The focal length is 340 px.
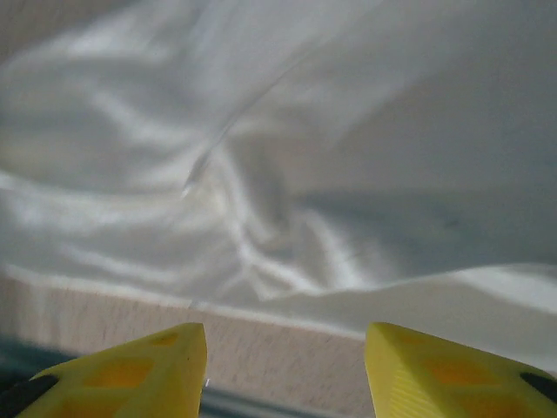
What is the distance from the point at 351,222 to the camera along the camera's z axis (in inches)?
7.22

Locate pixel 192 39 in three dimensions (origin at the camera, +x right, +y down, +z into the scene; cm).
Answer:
(-5.2, -10.3, 20.1)

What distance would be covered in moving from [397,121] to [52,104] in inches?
10.63

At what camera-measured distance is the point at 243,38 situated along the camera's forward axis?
0.187m

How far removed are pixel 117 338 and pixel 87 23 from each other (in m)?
0.260

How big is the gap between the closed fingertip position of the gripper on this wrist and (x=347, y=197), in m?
0.104

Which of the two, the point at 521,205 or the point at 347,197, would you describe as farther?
the point at 347,197

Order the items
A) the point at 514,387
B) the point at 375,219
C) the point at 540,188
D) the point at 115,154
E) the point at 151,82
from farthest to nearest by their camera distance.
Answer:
the point at 115,154 > the point at 151,82 > the point at 375,219 > the point at 540,188 > the point at 514,387

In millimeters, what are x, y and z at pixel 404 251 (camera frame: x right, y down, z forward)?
(64, 20, 174)

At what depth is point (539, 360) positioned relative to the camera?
0.157m

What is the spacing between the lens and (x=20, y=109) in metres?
0.296

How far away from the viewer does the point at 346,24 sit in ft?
0.529

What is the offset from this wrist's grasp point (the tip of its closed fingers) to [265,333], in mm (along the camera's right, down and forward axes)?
(-11, 47, 136)

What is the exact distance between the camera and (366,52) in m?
0.160

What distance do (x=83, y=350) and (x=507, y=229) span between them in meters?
0.383

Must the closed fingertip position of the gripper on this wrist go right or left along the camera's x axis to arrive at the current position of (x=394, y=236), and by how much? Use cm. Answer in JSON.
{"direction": "right", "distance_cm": 5.8}

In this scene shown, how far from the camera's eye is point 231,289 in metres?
0.234

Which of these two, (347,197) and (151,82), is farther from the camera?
(151,82)

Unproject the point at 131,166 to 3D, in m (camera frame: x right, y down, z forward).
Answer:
(-0.109, -0.034, 0.250)

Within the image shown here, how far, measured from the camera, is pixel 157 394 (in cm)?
6.1

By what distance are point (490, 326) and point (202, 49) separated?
215 millimetres

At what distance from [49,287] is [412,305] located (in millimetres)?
352

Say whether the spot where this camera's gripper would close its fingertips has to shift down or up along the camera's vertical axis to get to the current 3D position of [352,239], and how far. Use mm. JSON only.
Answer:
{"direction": "up", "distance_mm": 20}

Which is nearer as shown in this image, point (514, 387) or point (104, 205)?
point (514, 387)

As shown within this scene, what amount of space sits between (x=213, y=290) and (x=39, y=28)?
0.792ft

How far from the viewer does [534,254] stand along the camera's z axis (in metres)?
0.148

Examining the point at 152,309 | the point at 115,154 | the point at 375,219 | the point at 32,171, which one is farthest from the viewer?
the point at 32,171
